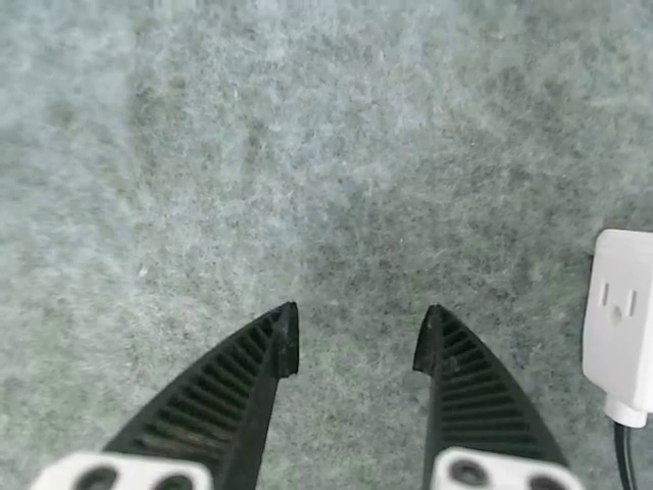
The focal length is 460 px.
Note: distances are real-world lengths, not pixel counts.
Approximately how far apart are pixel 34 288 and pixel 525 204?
0.157 metres

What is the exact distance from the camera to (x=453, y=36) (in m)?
0.142

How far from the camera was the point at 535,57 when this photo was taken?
0.144 meters

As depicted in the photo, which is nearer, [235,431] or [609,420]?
[235,431]

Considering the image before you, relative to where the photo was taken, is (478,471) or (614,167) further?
(614,167)

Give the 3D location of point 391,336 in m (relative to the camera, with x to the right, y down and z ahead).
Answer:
(0.018, 0.030, 0.150)

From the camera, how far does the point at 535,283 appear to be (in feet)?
0.494

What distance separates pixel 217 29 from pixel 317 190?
0.185ft

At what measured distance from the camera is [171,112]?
5.51 inches

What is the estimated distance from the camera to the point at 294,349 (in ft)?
0.402

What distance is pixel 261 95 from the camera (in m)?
0.141

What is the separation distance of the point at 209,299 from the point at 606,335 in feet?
0.403

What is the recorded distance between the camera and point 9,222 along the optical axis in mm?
141

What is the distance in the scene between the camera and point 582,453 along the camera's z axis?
15.7 cm

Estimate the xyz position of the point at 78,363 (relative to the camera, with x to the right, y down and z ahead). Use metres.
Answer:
(-0.082, 0.037, 0.145)

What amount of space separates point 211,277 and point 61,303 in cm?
4.7

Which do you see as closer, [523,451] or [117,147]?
[523,451]
